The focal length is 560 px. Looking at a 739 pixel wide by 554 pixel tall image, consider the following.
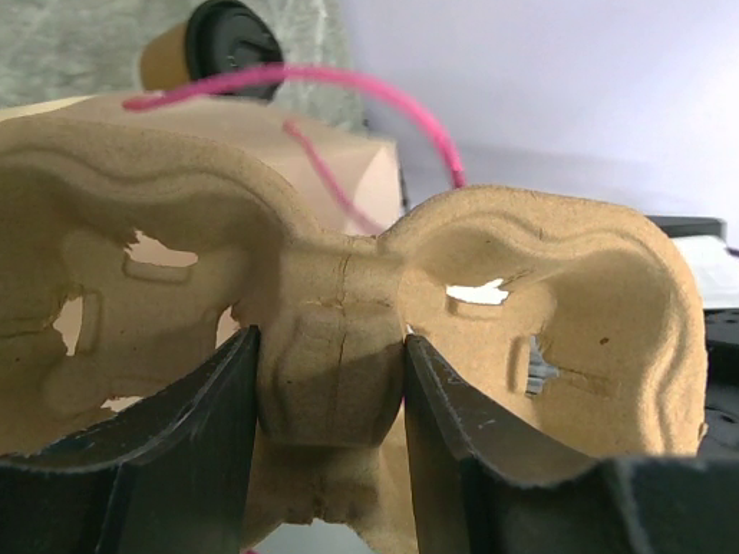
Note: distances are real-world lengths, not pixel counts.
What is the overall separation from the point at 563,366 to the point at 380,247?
8.1 centimetres

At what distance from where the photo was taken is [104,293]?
0.515 feet

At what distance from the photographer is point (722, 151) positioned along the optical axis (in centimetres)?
59.1

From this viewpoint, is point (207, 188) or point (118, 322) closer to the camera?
point (207, 188)

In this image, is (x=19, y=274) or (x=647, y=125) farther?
(x=647, y=125)

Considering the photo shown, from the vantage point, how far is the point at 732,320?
0.321m

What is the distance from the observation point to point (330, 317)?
0.432 feet

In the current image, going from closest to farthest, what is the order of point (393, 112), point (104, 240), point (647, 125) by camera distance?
point (104, 240), point (647, 125), point (393, 112)

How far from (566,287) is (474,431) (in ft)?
0.336

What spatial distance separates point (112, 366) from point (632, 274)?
5.92 inches

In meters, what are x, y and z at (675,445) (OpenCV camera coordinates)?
(0.086, 0.047, 0.159)

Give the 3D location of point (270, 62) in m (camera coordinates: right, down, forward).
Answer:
(-0.078, -0.169, 0.441)

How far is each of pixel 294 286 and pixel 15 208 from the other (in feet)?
0.234

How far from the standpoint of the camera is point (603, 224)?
15.1 centimetres

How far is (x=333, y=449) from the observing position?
0.141 meters

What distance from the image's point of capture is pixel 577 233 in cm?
15.0

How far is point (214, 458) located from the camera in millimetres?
89

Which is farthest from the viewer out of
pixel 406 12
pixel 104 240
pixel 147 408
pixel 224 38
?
pixel 406 12

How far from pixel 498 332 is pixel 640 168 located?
0.552 m

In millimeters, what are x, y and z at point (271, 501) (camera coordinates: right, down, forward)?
(-24, 55, 137)

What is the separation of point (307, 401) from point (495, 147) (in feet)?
2.080

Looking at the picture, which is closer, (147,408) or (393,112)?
(147,408)

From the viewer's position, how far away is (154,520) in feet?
0.207
